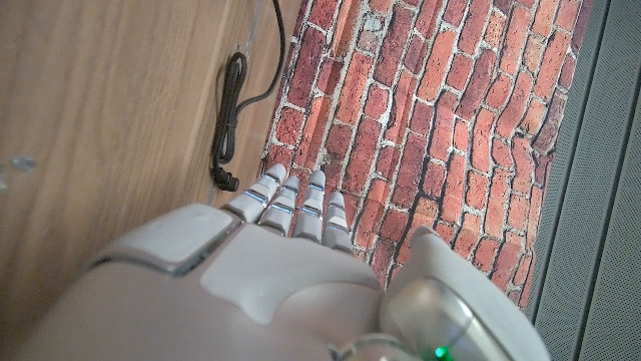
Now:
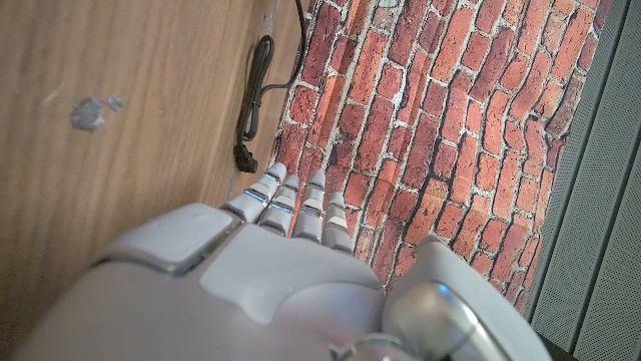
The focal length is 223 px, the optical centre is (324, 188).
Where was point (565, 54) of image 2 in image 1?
[546, 74]
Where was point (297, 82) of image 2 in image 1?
[283, 104]
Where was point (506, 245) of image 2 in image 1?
[499, 264]
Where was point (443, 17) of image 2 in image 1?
[426, 40]
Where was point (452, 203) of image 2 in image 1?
[443, 222]
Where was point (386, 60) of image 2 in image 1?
[372, 81]
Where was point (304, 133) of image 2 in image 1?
[291, 154]
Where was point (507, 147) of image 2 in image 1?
[495, 165]
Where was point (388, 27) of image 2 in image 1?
[373, 49]
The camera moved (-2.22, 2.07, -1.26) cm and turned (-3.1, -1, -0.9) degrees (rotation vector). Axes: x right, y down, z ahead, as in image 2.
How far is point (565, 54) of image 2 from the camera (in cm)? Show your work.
In image 1: (546, 74)
Lens distortion: small, but non-square pixels can throw off triangulation
Estimated depth ≈ 65.0 cm
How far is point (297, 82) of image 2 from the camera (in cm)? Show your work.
In image 1: (283, 104)
Lens distortion: small, but non-square pixels can throw off triangulation
Estimated depth ≈ 57.2 cm
